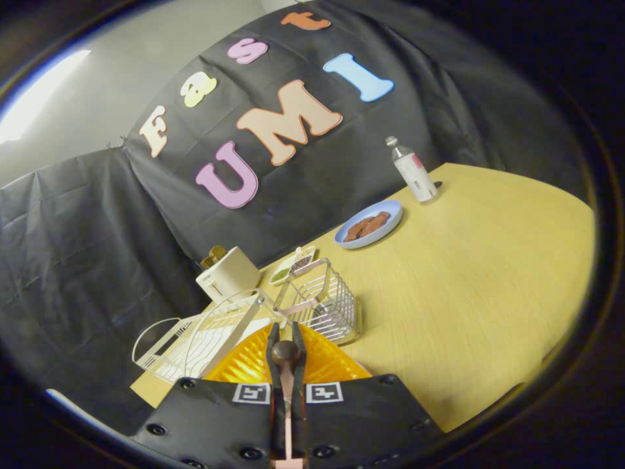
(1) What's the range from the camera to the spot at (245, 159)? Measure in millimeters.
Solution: 850 mm
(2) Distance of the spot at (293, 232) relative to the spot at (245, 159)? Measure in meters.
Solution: 0.430 m
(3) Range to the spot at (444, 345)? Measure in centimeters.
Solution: 14.1 cm
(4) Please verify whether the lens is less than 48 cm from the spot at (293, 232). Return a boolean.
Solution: False
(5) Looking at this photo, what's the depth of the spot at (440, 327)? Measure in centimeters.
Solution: 16.4 cm
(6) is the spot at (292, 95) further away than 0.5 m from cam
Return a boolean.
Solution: True
